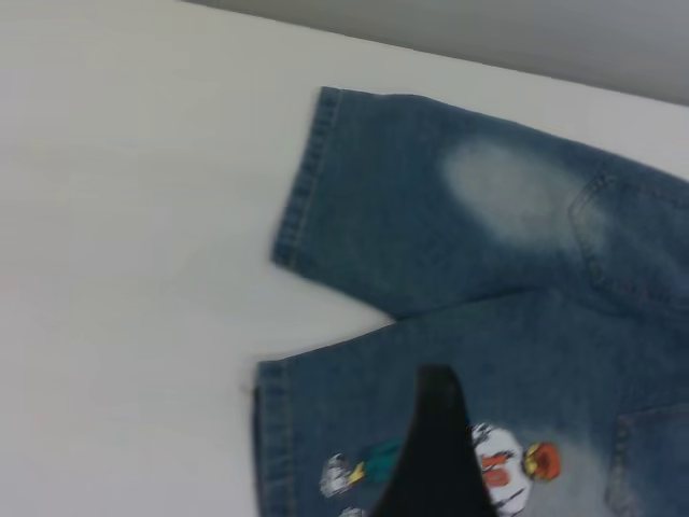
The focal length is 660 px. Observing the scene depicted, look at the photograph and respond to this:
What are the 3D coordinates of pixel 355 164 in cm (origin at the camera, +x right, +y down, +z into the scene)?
(0.4, -8.6, 54.7)

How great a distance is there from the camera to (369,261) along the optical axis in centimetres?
50.5

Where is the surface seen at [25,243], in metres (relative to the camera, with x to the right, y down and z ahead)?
(-0.221, -0.016, 0.451)

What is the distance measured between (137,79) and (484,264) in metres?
0.319

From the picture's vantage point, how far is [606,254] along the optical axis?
571 mm

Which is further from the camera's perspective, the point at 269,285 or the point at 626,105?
the point at 626,105

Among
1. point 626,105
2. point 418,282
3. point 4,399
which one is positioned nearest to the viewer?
point 4,399

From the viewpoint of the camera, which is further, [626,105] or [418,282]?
[626,105]

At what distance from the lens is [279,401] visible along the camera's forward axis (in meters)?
0.435

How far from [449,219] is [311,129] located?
0.453ft

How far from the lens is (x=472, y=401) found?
0.464 m

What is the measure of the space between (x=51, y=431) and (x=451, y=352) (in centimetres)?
26.7

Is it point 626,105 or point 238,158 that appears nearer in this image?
point 238,158

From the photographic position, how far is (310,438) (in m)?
0.431

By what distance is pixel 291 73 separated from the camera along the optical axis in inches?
22.92

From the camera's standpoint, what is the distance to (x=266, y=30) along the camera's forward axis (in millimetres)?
599

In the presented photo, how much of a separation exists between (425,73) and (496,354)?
28.6 cm

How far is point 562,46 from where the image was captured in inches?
27.13

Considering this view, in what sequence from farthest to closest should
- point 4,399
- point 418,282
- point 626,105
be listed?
point 626,105 → point 418,282 → point 4,399

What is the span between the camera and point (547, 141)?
2.012 ft

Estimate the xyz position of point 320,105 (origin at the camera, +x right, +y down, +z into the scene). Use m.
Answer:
(-0.027, -0.140, 0.571)

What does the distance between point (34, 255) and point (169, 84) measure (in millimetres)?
183

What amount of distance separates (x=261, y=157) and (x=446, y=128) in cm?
17.1
